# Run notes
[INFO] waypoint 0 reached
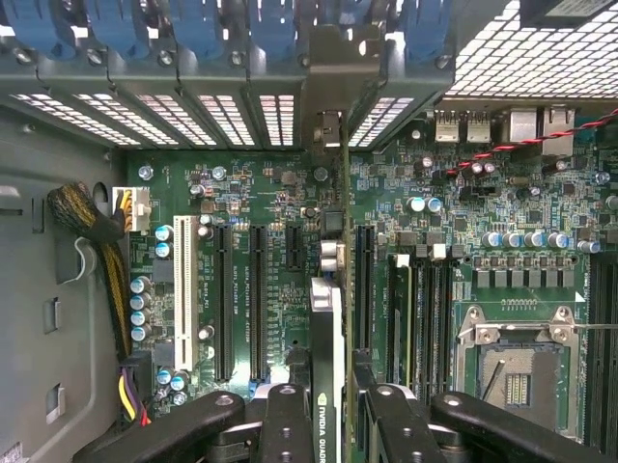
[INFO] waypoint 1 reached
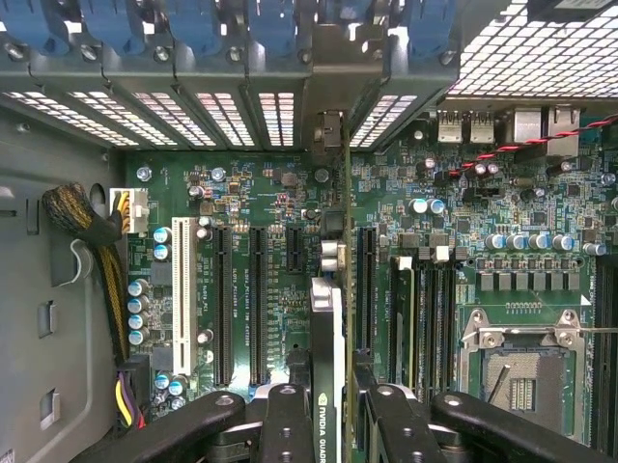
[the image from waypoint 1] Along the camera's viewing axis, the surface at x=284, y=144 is 200 mm out.
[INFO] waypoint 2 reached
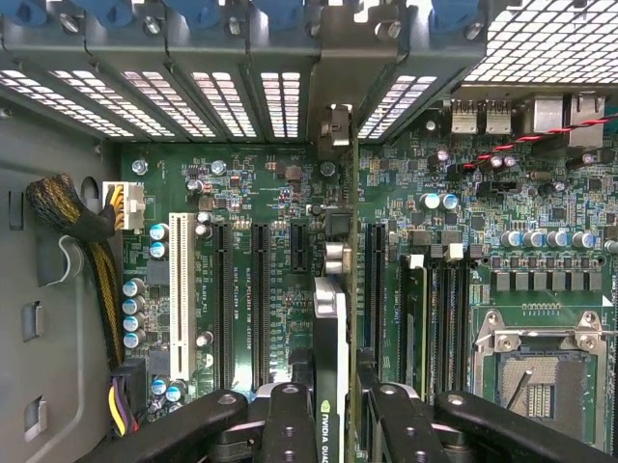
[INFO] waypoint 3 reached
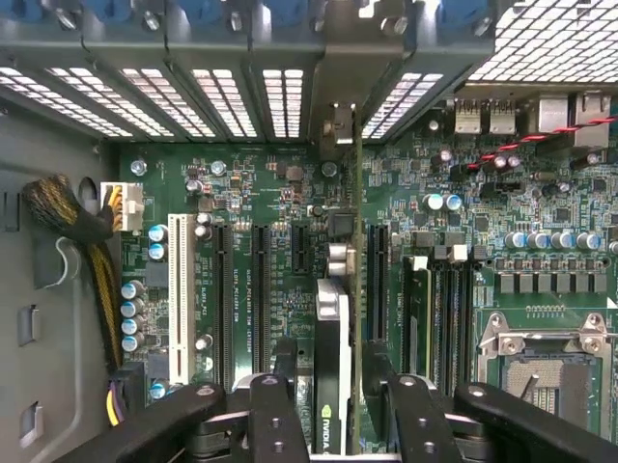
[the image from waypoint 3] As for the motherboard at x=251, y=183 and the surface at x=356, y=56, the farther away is the motherboard at x=251, y=183.
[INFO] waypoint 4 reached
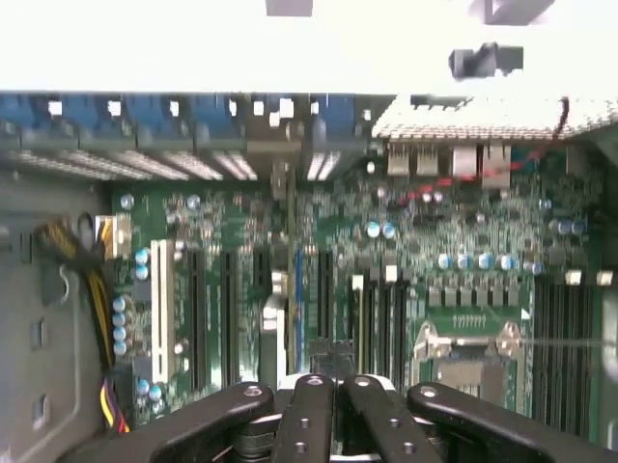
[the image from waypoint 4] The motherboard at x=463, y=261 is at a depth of 245 mm.
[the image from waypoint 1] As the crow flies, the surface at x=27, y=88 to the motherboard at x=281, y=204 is 129 mm.
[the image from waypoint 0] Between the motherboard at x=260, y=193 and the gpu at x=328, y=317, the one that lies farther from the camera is the motherboard.
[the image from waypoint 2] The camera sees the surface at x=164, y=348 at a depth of 207 mm.
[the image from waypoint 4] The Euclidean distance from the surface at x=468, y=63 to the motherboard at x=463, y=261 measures 171 mm.
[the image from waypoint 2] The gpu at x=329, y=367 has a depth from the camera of 134 mm.
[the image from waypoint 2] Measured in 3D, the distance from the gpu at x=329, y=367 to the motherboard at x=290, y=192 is 104 mm.
